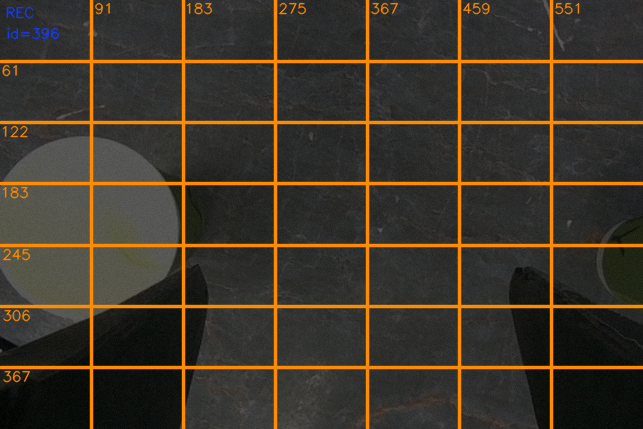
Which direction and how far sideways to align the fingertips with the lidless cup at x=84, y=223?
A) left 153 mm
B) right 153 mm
A)
